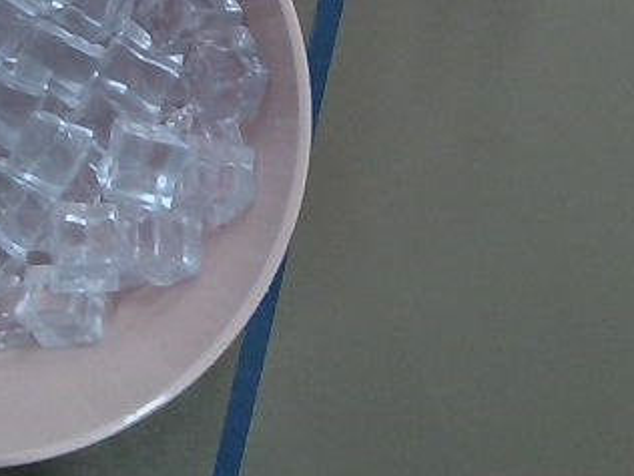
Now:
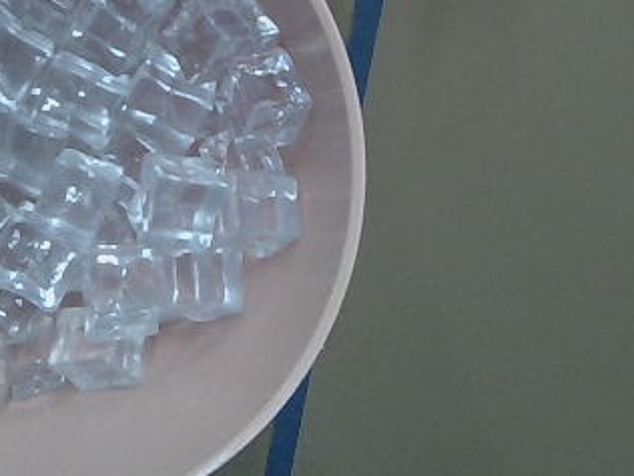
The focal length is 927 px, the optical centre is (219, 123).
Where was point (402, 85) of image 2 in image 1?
[358, 81]
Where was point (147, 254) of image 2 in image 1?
[112, 216]
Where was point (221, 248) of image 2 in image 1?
[182, 213]
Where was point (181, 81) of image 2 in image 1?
[152, 52]
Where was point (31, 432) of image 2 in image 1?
out of view
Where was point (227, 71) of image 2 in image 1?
[194, 45]
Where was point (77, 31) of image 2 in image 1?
[57, 2]
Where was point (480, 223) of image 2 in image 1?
[428, 215]
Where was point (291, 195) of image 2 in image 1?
[248, 166]
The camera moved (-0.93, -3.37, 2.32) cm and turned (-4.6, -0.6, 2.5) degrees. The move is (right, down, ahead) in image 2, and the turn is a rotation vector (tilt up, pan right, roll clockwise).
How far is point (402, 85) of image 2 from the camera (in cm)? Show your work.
Same point in image 1: (358, 81)
Lens distortion: small
With the camera's turn undone = (358, 81) rotated by (4.6, 0.6, -2.5) degrees = (365, 0)
Parallax in y = 0 - 85 = -85 px
Pixels from centre = 0 - 123 = -123 px
Depth = (focal length * move down - pixels from centre * move ahead) / parallax = (927 * (-3.37) - (-123) * 2.32) / (-85) = (-3123.99 - (-285.36)) / (-85) = -2838.63 / (-85) = 33.4 cm
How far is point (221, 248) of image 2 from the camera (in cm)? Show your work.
Same point in image 1: (182, 213)
Lens distortion: small
With the camera's turn undone = (182, 213) rotated by (4.6, 0.6, -2.5) degrees = (194, 140)
Parallax in y = 140 - 248 = -108 px
Pixels from centre = 140 - 123 = 17 px
Depth = (focal length * move down - pixels from centre * move ahead) / parallax = (927 * (-3.37) - 17 * 2.32) / (-108) = (-3123.99 - 39.44) / (-108) = -3163.43 / (-108) = 29.3 cm
